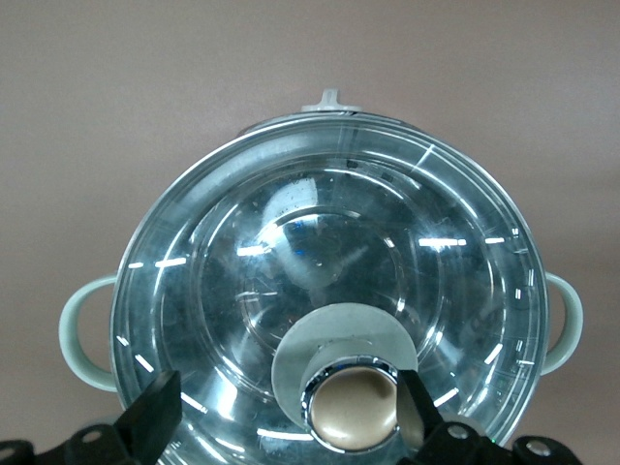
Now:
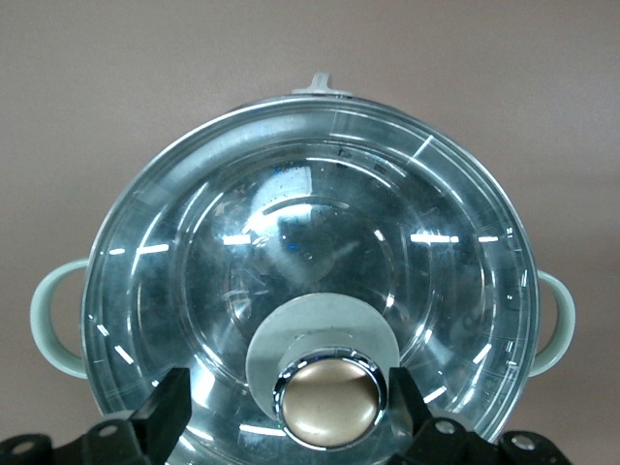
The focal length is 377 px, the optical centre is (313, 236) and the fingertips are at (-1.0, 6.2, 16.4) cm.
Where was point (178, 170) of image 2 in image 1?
[198, 189]
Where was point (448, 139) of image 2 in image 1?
[450, 148]
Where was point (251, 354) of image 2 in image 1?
[276, 364]
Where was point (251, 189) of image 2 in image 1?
[263, 201]
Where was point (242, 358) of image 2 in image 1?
[262, 368]
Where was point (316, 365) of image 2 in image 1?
[342, 373]
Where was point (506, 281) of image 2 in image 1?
[514, 282]
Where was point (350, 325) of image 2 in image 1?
[369, 333]
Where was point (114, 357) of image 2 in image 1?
[141, 372]
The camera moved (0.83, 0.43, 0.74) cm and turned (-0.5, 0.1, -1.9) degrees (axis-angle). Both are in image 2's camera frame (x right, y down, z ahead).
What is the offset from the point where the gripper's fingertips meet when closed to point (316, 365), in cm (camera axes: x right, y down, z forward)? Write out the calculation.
Match in image 1: (342, 373)
Lens distortion: small
Without the rotation = (342, 373) rotated by (0.5, -0.1, 1.9) degrees = (337, 370)
Shift in x = 337 - 316 = 21 px
Pixels from centre = 337 - 313 = 24 px
Depth = (focal length × move right - pixels from centre × move ahead) / shift = (377 × 0.83 - 24 × 0.74) / 21 = (312.91 - 17.76) / 21 = 295.15 / 21 = 14.1 cm
Right of the camera = (x - centre x) × depth / focal length = (316 - 313) × 14.1 / 377 = 0.1 cm
Down from the camera = (y - centre y) × depth / focal length = (365 - 236) × 14.1 / 377 = 4.8 cm
Offset = (right, down, depth) - fingertips = (0.1, 4.8, 14.1) - (-1.0, 6.2, 16.4) = (1.1, -1.4, -2.3) cm
Is that point where the fingertips would close? maybe
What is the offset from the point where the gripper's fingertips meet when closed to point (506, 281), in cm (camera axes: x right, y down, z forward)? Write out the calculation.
Match in image 1: (514, 282)
Lens distortion: small
Without the rotation = (514, 282) rotated by (0.5, -0.1, 1.9) degrees = (511, 285)
Shift in x = 511 - 506 = 5 px, too small to triangulate
Estimated depth ≈ 19.1 cm
Right of the camera = (x - centre x) × depth / focal length = (506 - 313) × 19.1 / 377 = 9.8 cm
Down from the camera = (y - centre y) × depth / focal length = (281 - 236) × 19.1 / 377 = 2.3 cm
Offset = (right, down, depth) - fingertips = (9.8, 2.3, 19.1) - (-1.0, 6.2, 16.4) = (10.8, -3.9, 2.7) cm
Is that point where the fingertips would close? no
